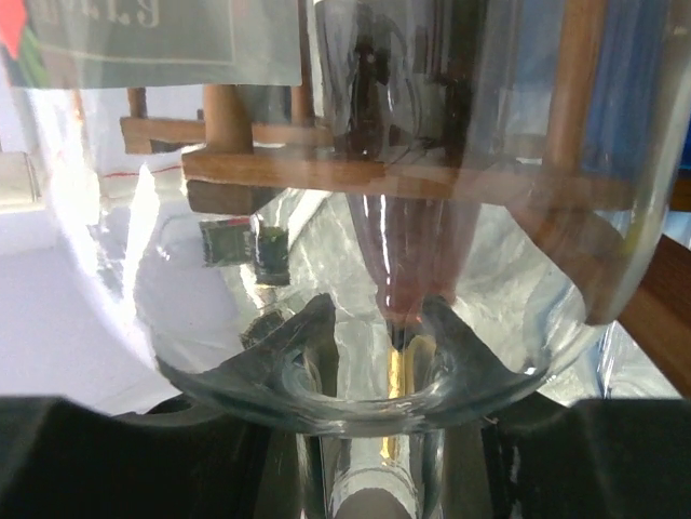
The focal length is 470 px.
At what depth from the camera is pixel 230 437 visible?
0.07 metres

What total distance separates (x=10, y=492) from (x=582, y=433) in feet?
0.13

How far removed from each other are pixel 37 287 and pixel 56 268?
0.05 meters

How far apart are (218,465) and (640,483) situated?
4.9cm

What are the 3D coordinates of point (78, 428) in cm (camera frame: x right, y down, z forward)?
(-2.2, 1.4, 4.1)

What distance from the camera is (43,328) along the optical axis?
0.90 m

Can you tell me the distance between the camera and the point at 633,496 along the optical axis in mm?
28

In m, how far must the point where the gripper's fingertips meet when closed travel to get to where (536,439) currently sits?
0.11

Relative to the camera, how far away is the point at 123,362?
36.89 inches

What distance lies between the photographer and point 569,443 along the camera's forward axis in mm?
34

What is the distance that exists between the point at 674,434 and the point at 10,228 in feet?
3.25

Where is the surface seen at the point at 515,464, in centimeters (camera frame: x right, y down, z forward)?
(1.8, 2.2, 4.8)

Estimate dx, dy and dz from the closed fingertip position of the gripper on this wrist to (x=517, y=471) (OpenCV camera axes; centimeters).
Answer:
(0.8, 0.5, -10.0)

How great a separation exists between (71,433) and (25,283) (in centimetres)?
103.7

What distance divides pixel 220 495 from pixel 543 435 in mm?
45

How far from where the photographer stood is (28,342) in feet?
2.90

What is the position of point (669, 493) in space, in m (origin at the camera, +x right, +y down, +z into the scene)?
(0.021, 0.015, 0.028)

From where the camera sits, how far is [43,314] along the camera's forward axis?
35.78 inches

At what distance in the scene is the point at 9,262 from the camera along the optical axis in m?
0.91

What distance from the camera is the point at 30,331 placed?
2.922ft
